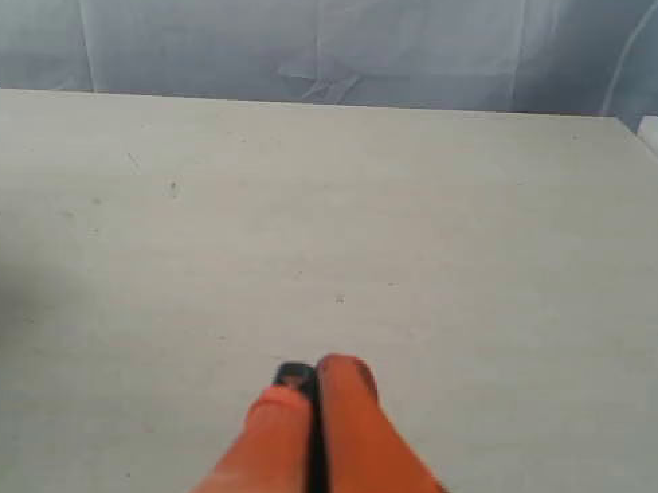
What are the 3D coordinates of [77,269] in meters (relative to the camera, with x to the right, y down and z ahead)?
(-0.162, 0.015, 0.426)

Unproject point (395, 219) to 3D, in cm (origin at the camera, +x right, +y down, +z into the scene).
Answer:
(5.0, -2.0, 49.4)

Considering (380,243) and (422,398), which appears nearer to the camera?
(422,398)

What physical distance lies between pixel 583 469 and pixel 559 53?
1.658 ft

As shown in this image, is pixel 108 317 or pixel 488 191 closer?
pixel 108 317

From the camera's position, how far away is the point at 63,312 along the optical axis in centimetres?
39.2

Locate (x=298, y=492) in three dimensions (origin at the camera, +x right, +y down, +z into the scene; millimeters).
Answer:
(-3, 28, 76)

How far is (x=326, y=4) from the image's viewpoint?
659 mm

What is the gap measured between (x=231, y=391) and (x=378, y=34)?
454 mm

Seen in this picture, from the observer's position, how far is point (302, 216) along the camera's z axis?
48.8 centimetres

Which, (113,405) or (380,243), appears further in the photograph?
(380,243)

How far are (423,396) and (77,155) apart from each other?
1.182 feet

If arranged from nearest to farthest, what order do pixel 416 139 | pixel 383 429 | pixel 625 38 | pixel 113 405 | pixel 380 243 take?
pixel 383 429 → pixel 113 405 → pixel 380 243 → pixel 416 139 → pixel 625 38

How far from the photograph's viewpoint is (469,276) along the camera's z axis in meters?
0.444

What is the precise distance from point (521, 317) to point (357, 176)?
0.191m

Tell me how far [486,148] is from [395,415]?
0.327 m

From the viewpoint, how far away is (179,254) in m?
0.445

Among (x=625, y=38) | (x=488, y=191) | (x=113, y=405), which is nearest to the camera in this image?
(x=113, y=405)

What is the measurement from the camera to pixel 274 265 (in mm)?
440

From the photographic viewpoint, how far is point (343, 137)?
60.0 centimetres

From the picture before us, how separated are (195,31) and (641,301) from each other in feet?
1.586

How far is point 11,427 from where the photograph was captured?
0.323 meters

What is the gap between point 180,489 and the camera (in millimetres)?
301
